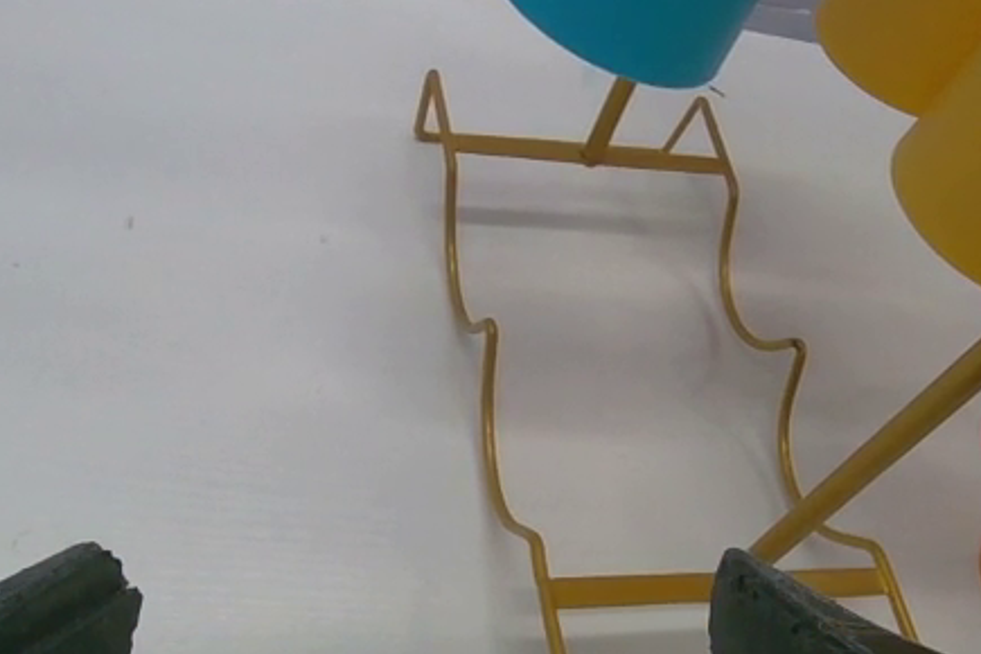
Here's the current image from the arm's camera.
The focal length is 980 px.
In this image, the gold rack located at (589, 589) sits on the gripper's right.
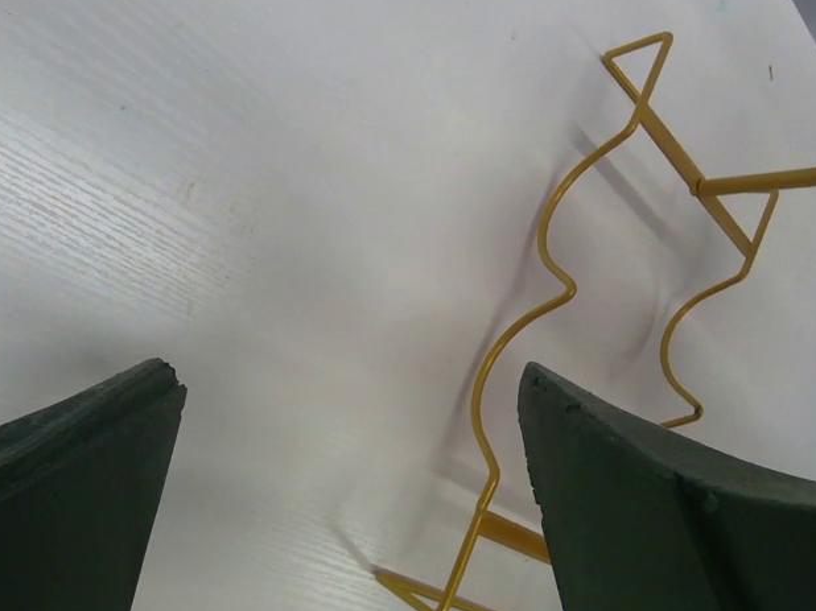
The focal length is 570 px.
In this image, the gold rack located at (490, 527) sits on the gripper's right.
